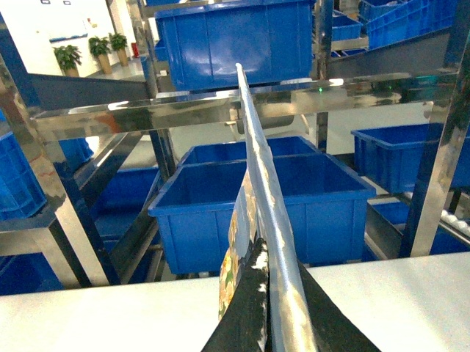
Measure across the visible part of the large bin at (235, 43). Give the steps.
True span ≈ 32.8 cm
Edge pixels: (167, 51), (311, 35)
Span in pixels = √((311 - 167)² + (51 - 35)²) = 145 px
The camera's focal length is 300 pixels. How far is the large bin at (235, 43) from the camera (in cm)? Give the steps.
Distance = focal length · true span / span in pixels = 300 · 32.8 / 145 = 67.9 cm
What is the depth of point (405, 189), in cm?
99.8
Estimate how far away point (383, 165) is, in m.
0.998
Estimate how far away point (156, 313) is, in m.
0.539
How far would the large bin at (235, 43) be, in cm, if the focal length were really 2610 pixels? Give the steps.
Distance = focal length · true span / span in pixels = 2610 · 32.8 / 145 = 590.4 cm
